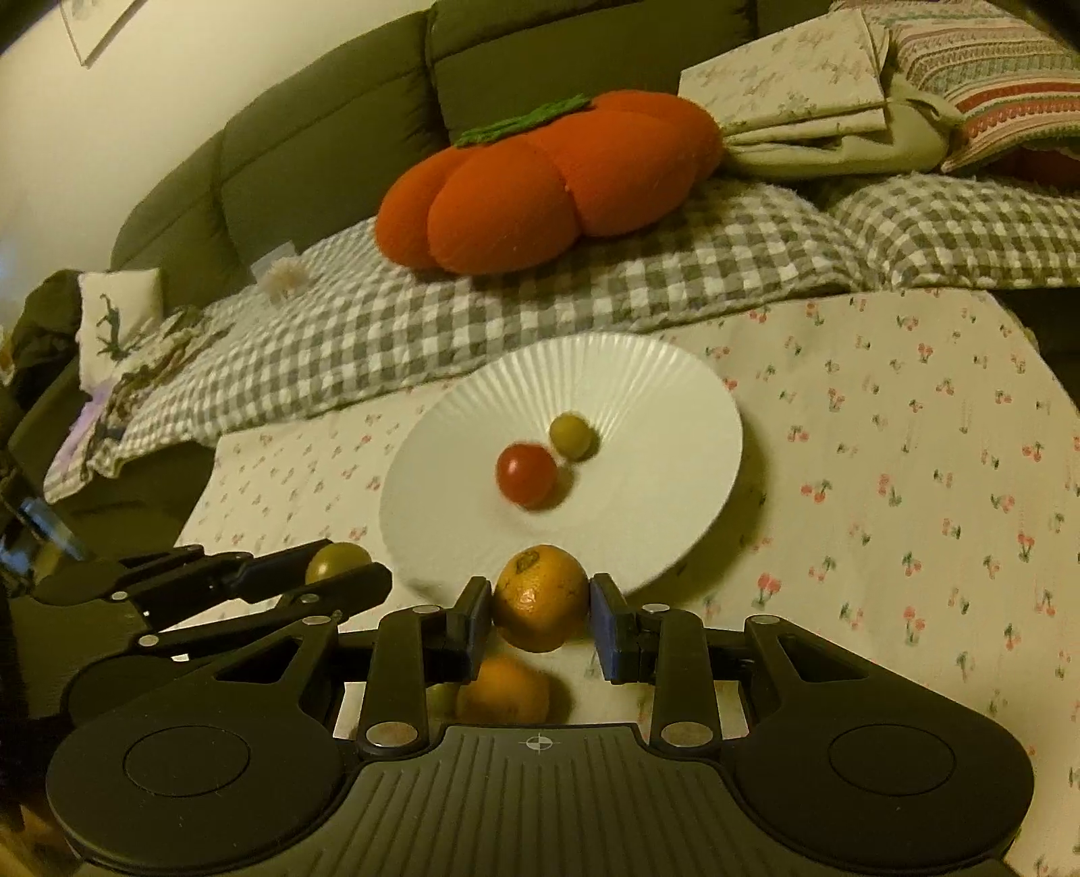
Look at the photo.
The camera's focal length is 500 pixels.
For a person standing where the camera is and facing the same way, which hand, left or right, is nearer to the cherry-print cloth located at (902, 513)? right
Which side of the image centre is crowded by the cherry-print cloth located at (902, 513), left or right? right
